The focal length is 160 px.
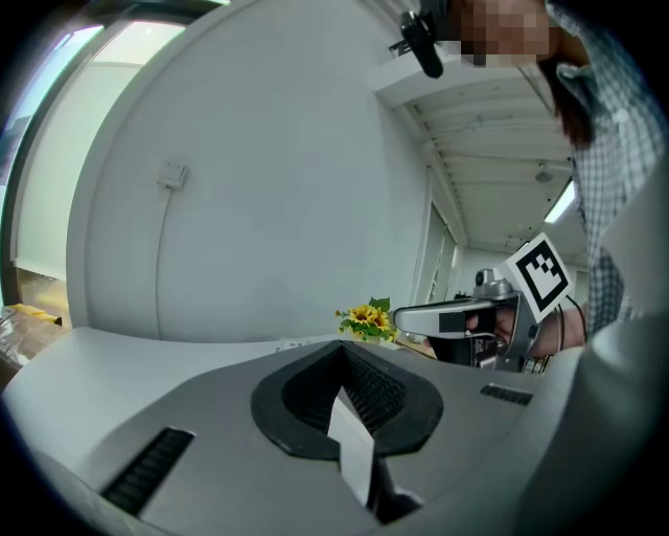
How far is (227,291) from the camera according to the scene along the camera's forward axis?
1.652ft

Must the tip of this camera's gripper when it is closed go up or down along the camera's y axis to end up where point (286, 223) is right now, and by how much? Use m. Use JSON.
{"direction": "up", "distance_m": 0.227}

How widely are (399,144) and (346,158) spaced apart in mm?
787

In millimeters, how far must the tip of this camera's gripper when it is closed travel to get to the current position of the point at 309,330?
746

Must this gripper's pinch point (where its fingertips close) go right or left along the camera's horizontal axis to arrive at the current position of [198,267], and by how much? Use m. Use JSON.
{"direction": "left", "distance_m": 0.479}

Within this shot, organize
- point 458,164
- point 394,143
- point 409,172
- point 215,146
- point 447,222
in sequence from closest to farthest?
point 215,146, point 394,143, point 409,172, point 458,164, point 447,222

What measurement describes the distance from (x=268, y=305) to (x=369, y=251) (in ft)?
2.328

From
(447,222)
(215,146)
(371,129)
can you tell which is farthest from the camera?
(447,222)

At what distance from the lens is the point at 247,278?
54.9 centimetres

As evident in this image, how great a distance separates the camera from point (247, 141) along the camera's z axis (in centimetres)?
46.0

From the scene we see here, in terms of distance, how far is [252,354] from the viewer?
0.400 metres

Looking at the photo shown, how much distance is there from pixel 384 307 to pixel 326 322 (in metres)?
0.393

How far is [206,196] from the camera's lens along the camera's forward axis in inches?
16.52

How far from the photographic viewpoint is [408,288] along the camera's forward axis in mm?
1659

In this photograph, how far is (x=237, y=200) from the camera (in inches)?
19.35

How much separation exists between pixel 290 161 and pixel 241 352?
2.421 ft

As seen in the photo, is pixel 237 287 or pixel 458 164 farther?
pixel 458 164

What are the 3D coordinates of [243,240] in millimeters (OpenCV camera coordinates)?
(-344, -90, 525)

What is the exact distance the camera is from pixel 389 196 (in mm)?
1114

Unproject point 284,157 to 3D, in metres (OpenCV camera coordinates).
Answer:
(-0.218, -0.454, 0.570)

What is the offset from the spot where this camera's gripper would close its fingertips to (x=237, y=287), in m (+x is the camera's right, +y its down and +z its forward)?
(-0.377, 0.031, 0.418)

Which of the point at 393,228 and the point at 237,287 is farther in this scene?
the point at 393,228

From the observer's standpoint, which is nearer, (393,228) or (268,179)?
(268,179)

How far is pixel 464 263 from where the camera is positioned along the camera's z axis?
13.599ft

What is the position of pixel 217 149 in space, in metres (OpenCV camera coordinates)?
(-0.423, -0.414, 0.403)

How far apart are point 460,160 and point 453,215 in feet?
5.259

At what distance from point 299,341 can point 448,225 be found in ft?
13.160
